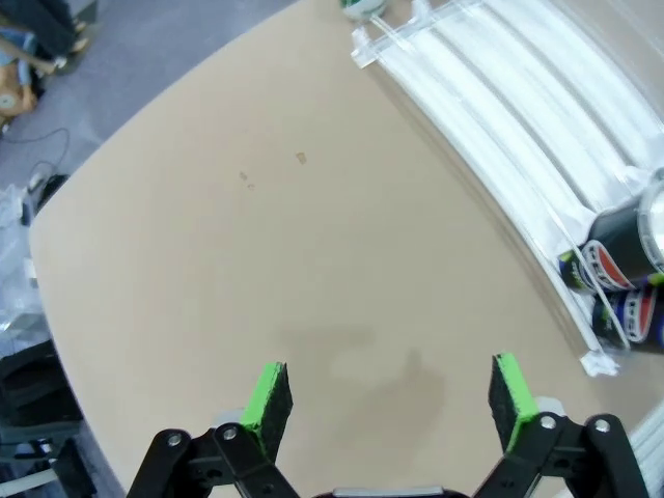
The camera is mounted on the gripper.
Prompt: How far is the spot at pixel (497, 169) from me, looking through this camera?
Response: about 30 cm

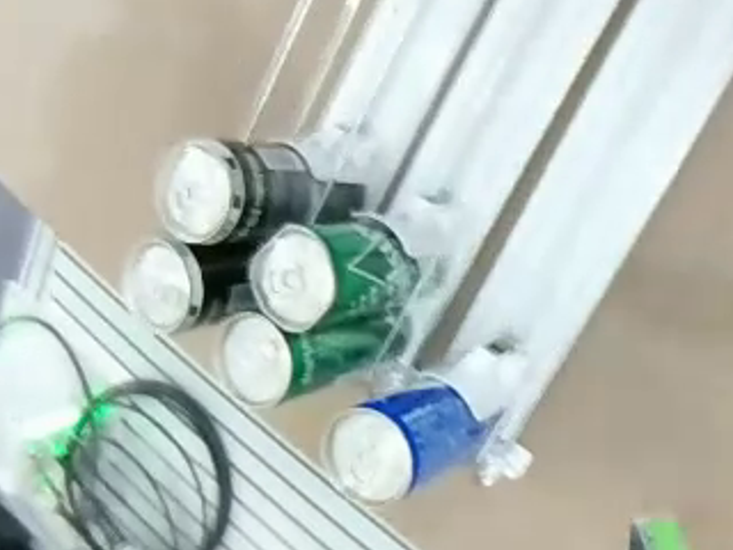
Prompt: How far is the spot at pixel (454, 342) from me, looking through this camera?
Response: about 52 cm

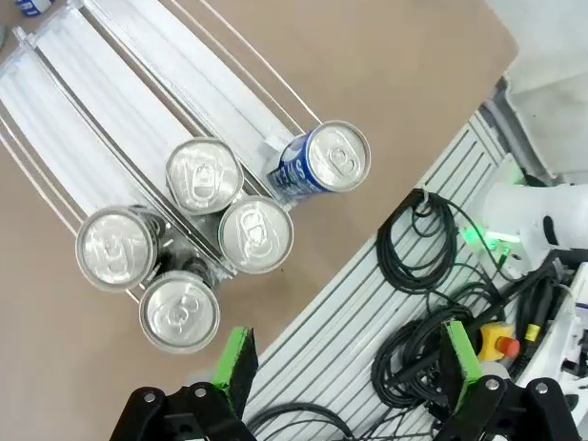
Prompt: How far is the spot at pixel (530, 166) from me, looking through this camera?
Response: about 166 cm

